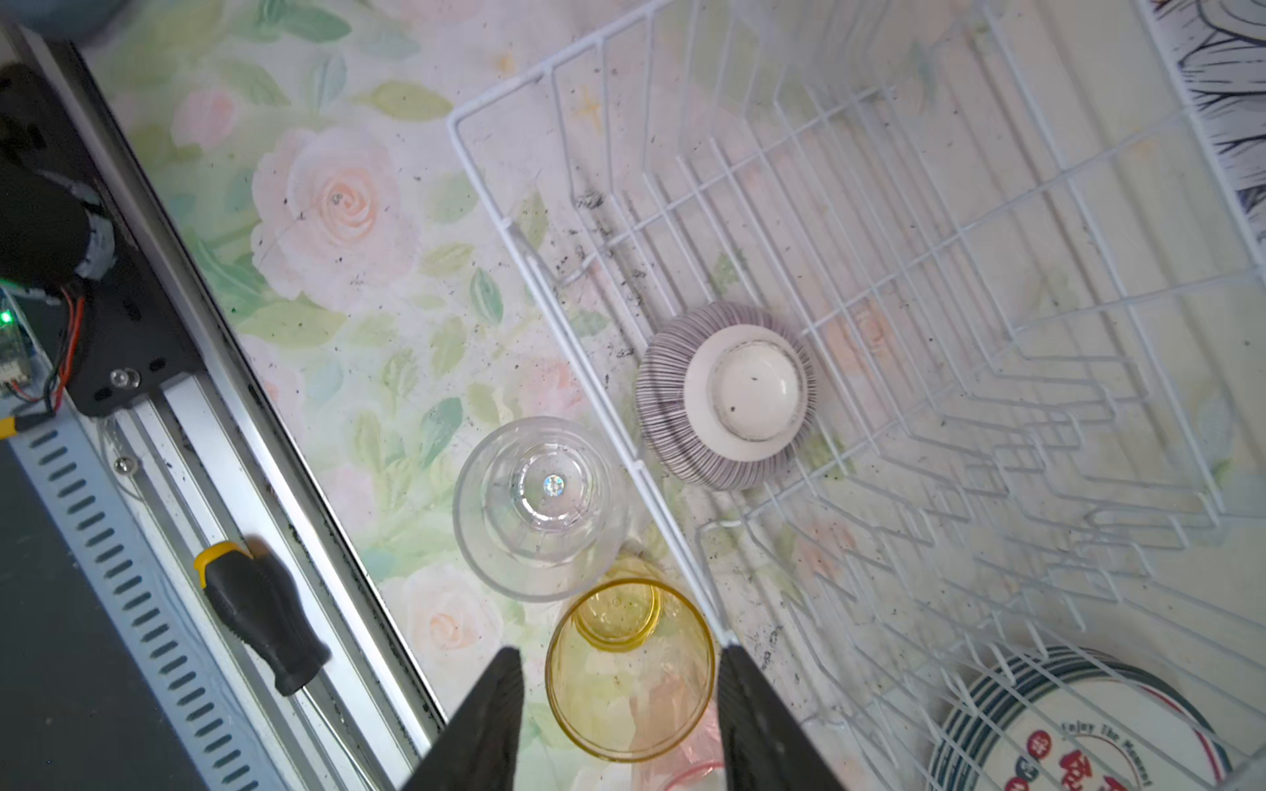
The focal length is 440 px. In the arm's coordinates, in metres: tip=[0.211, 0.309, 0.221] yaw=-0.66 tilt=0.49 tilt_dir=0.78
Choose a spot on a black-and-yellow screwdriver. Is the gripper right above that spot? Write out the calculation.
Black-and-yellow screwdriver: at (248, 586)
Going straight down, the gripper lands at: (593, 502)
Gap right in the image ≈ -0.207 m
Gap up in the image ≈ -0.040 m
Image right, in the arm's axes = (cos(yaw), sin(yaw)) = (cos(-0.66), sin(-0.66)) = (0.790, -0.613)
Image up, in the arm's axes = (-sin(yaw), cos(yaw)) = (0.613, 0.790)
Move = gap right × image right + gap up × image up = -0.207 × (0.790, -0.613) + (-0.040) × (0.613, 0.790) = (-0.188, 0.095) m
Target = tip + move = (0.211, 0.309) + (-0.188, 0.095) = (0.023, 0.404) m
Length of the move = √((-0.188)² + 0.095²) = 0.211 m
Lined up (within 0.02 m)? 0.211 ≥ 0.02, so no
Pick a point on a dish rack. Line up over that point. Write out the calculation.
Dish rack: at (938, 176)
Going straight down, the gripper lands at: (593, 502)
Gap right in the image ≈ 0.255 m
Gap up in the image ≈ 0.222 m
Image right, in the arm's axes = (cos(yaw), sin(yaw)) = (cos(-0.66), sin(-0.66)) = (0.790, -0.613)
Image up, in the arm's axes = (-sin(yaw), cos(yaw)) = (0.613, 0.790)
Move = gap right × image right + gap up × image up = 0.255 × (0.790, -0.613) + 0.222 × (0.613, 0.790) = (0.338, 0.019) m
Target = tip + move = (0.211, 0.309) + (0.338, 0.019) = (0.549, 0.328) m
Length of the move = √(0.338² + 0.019²) = 0.339 m
Lined up before moving (within 0.02 m)? 0.339 ≥ 0.02, so no
